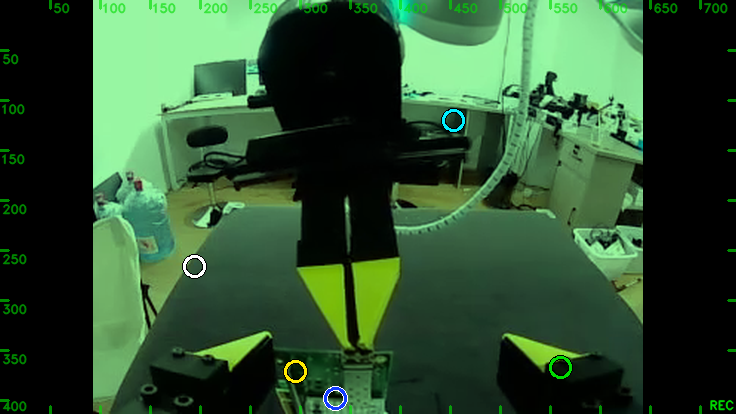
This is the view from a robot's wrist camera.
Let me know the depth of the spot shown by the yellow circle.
0.15 m.
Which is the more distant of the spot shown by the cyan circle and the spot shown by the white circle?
The spot shown by the cyan circle.
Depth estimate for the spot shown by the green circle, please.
0.07 m.
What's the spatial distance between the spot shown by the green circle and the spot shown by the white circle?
0.49 m.
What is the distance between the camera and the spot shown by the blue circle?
0.16 m.
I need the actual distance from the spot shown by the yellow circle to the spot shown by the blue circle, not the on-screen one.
0.03 m.
